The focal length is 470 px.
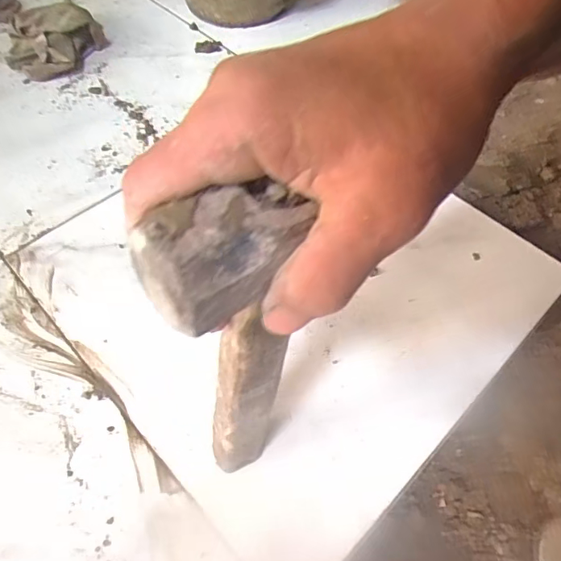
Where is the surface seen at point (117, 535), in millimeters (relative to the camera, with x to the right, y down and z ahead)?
(-113, 177, 330)

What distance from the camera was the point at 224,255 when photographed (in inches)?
5.36

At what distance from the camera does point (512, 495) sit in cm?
38.0

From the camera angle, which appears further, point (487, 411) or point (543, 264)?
point (543, 264)

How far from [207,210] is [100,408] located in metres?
0.29

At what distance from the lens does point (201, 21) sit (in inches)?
27.87

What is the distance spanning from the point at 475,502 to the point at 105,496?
0.28 metres

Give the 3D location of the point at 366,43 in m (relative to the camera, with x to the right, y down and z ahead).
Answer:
(0.025, -0.068, 0.134)

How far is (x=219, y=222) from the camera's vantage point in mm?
140

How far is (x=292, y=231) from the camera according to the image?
0.466 ft

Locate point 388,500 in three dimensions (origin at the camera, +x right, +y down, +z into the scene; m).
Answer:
(0.078, 0.160, 0.345)

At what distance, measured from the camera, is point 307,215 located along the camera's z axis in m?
0.14

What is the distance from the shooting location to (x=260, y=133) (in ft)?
0.42

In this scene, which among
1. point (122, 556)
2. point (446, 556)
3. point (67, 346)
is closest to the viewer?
point (122, 556)

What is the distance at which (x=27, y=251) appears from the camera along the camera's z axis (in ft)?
1.53

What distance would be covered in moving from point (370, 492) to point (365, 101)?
0.999ft

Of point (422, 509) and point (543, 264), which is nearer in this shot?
point (422, 509)

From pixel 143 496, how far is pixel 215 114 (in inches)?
12.01

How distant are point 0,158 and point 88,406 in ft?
1.04

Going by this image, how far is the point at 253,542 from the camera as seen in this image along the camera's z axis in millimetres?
331

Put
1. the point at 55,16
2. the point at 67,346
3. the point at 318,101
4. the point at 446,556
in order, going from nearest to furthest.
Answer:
the point at 318,101
the point at 446,556
the point at 67,346
the point at 55,16

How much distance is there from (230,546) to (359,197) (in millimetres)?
294

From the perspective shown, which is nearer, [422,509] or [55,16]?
[422,509]
